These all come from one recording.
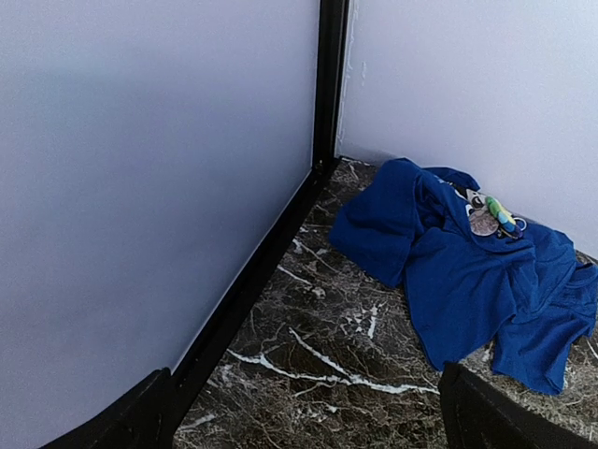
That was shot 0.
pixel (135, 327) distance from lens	215 mm
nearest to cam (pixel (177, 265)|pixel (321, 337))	Pixel (177, 265)
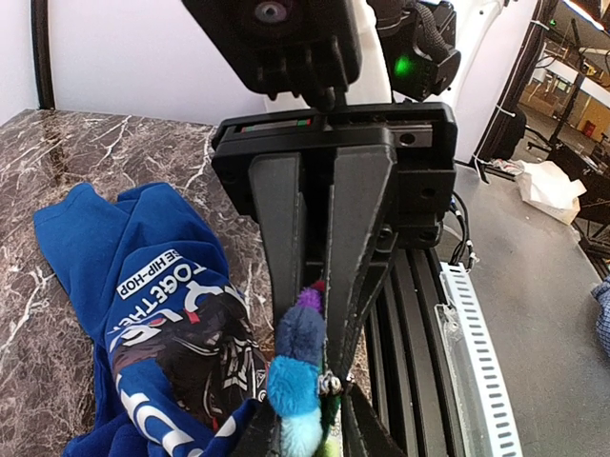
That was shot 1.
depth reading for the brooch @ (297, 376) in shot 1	76 mm
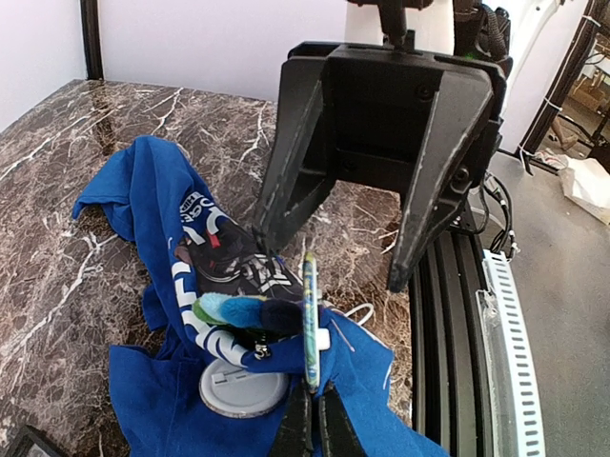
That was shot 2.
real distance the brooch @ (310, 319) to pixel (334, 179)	86 mm
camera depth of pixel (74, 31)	510 mm
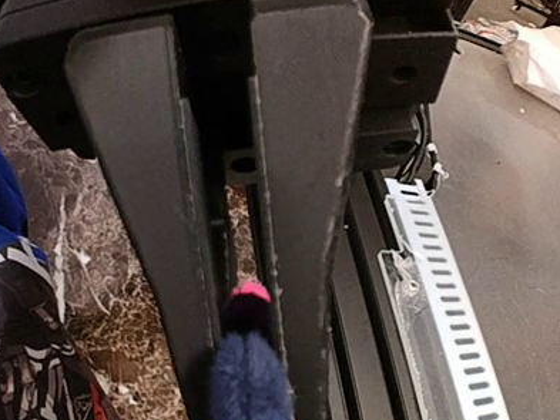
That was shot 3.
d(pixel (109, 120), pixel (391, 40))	62 mm
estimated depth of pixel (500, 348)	314 mm
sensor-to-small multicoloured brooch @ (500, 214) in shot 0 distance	347 mm
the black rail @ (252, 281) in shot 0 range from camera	380 mm
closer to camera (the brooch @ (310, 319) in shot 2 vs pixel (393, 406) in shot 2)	The brooch @ (310, 319) in shot 2
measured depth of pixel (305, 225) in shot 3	72 mm
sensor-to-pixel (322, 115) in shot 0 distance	461 mm
